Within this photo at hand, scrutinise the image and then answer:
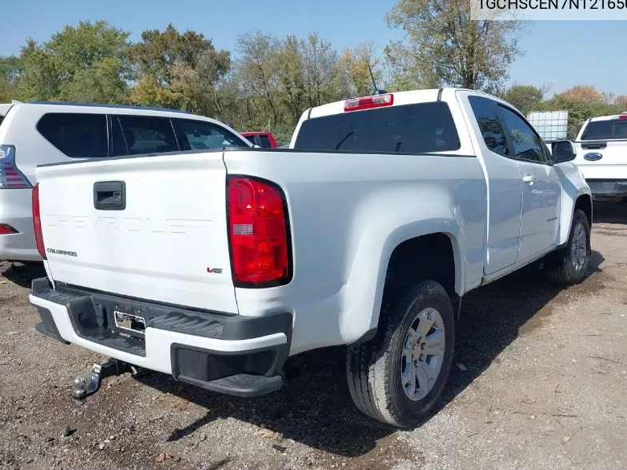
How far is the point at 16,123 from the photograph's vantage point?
16.5 feet

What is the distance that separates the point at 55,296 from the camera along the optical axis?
2.88m

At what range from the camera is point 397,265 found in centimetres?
305

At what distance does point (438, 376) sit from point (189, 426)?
1496 millimetres

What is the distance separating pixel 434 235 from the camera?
9.92ft

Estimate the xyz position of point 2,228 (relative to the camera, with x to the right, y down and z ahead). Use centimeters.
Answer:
(-298, -6, 496)

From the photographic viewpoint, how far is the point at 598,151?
30.4 ft

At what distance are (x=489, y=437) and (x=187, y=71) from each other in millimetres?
33566

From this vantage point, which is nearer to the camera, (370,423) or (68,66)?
(370,423)

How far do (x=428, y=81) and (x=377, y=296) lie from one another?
67.6 ft

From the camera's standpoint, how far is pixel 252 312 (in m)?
2.09

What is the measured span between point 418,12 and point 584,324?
18.7 meters

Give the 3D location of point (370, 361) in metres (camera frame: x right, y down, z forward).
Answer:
(0.29, 0.64, 2.62)

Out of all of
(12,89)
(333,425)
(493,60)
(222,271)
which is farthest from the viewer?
(12,89)

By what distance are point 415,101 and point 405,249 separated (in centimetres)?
143

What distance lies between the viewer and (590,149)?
9.40m

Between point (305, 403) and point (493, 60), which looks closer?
point (305, 403)

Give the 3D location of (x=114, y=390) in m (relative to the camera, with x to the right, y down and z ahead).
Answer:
(-1.35, 1.06, 3.50)

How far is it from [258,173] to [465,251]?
65.7 inches

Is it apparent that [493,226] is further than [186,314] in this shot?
Yes

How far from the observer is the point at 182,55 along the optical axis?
35.6 meters

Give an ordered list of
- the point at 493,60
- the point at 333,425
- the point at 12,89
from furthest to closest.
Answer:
the point at 12,89 > the point at 493,60 > the point at 333,425

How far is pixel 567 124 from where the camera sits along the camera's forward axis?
27.9m
